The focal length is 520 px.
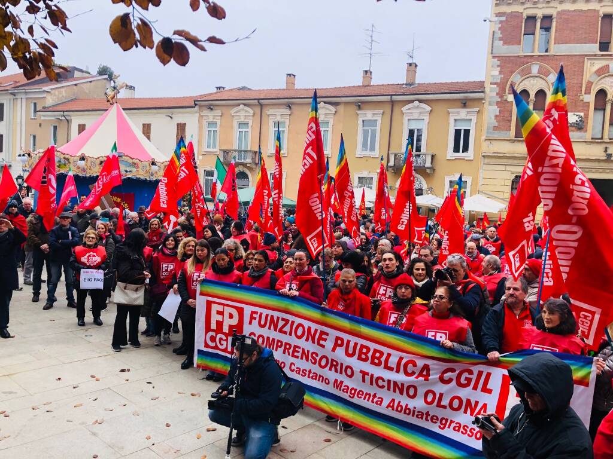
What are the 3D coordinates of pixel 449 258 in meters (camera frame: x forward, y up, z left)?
(5.90, -0.33, -1.63)

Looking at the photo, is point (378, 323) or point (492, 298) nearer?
point (378, 323)

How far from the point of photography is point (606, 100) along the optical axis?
87.4 feet

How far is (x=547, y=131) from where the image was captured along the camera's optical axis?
356cm

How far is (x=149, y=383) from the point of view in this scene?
6.26 metres

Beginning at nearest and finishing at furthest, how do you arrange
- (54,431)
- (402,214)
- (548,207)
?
1. (548,207)
2. (54,431)
3. (402,214)

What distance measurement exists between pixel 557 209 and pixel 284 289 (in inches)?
127

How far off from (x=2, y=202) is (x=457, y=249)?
334 inches

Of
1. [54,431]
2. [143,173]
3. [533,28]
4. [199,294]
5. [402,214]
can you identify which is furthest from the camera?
[533,28]

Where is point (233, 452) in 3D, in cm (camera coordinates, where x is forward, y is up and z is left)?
(479, -206, 67)

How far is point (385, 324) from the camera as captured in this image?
205 inches

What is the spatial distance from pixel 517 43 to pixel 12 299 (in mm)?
27185

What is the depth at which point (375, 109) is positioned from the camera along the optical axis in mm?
31844

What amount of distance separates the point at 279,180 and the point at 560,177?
23.3ft

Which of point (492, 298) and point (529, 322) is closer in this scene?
point (529, 322)

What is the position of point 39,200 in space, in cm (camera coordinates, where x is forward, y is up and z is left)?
(960, 54, 494)

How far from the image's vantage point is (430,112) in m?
30.2

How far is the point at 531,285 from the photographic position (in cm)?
602

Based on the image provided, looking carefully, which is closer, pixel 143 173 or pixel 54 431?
pixel 54 431

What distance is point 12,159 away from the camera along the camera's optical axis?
46.6m

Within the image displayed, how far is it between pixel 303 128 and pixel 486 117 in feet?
37.1

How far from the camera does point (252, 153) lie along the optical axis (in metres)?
34.9

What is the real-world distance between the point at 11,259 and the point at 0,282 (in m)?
0.36
